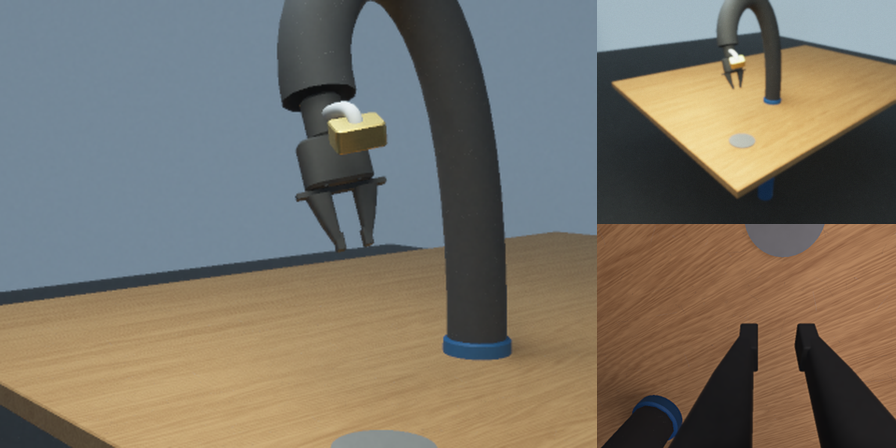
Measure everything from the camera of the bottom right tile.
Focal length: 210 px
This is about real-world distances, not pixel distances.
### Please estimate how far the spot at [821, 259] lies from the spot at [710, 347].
8.2 inches

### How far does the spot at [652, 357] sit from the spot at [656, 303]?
3.9 inches

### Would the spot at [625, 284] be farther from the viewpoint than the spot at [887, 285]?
yes

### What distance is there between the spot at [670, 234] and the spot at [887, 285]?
11.4 inches

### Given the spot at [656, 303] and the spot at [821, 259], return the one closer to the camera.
the spot at [821, 259]

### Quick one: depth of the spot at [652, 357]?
14.7 inches

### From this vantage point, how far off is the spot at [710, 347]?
13.3 inches

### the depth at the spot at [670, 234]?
10.9 inches

